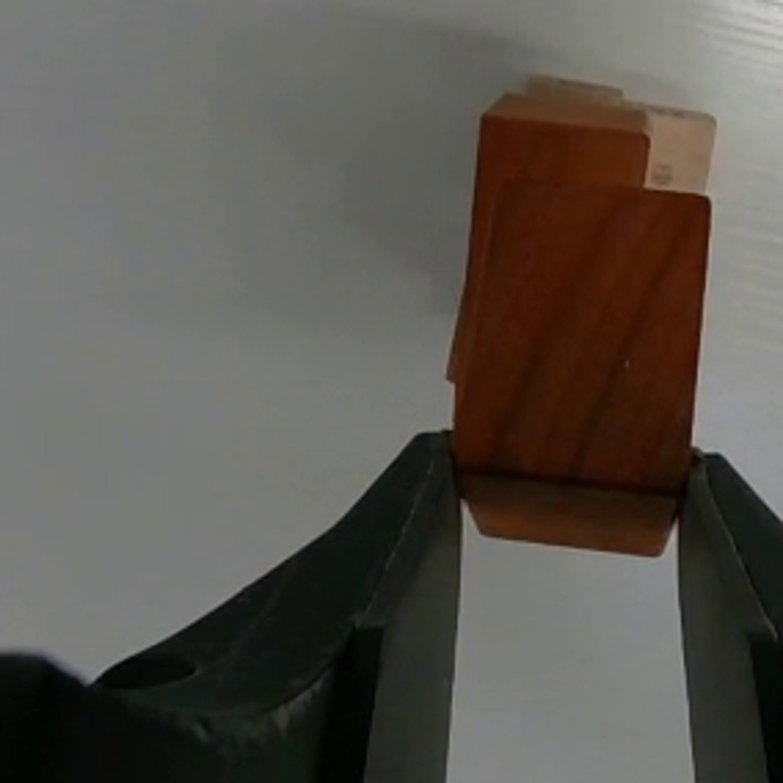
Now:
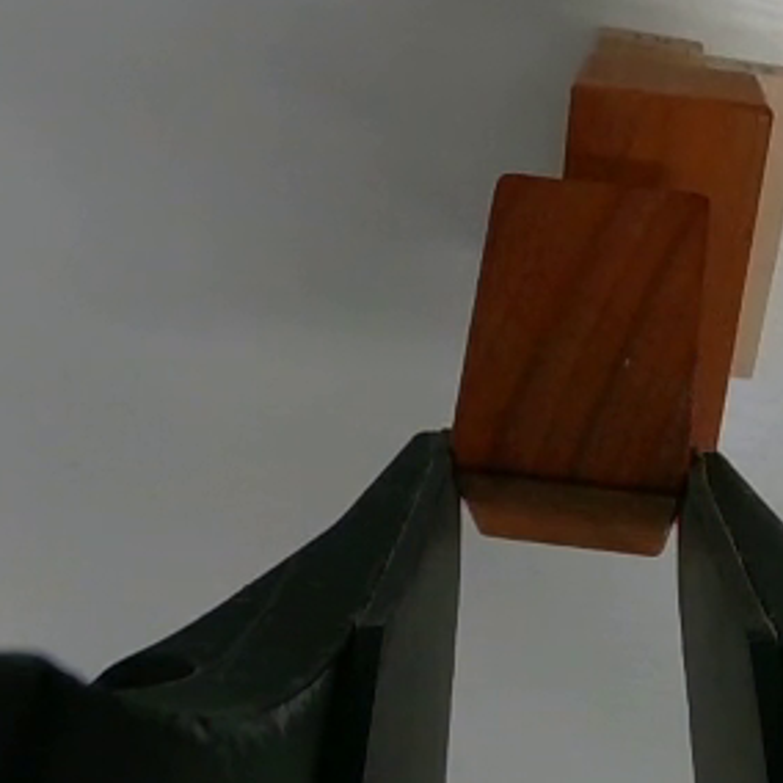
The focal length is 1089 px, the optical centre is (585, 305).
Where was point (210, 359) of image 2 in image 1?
[169, 374]
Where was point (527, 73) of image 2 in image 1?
[464, 114]
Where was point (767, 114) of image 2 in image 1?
[647, 146]
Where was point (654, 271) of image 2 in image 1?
moved
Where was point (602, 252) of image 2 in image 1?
moved
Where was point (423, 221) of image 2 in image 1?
[367, 248]
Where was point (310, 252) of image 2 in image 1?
[263, 275]
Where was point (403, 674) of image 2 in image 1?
on the gripper
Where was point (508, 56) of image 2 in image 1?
[446, 99]
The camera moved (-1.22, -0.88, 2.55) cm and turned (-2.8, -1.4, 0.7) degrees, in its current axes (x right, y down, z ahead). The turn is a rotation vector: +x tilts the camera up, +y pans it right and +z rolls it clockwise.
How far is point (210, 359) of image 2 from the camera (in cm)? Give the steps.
Match in image 1: (169, 374)
Lens distortion: small
Corrected for the turn = (169, 374) rotated by (2.8, 1.4, -0.7) degrees = (201, 325)
Shift in y = 325 − 359 = -34 px
Pixels from centre = 325 − 305 = 20 px
Depth = (focal length × move down − pixels from centre × move ahead) / shift = (1089 × (-0.88) − 20 × 2.55) / (-34) = (-958.32 − 51) / (-34) = -1009.32 / (-34) = 29.7 cm
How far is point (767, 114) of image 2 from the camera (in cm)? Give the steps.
Match in image 1: (647, 146)
Lens distortion: small
Corrected for the turn = (647, 146) rotated by (2.8, 1.4, -0.7) degrees = (672, 90)
Shift in x = 672 − 767 = -95 px
Pixels from centre = 672 − 585 = 87 px
Depth = (focal length × move right − pixels from centre × move ahead) / shift = (1089 × (-1.22) − 87 × 2.55) / (-95) = (-1328.58 − 221.85) / (-95) = -1550.43 / (-95) = 16.3 cm
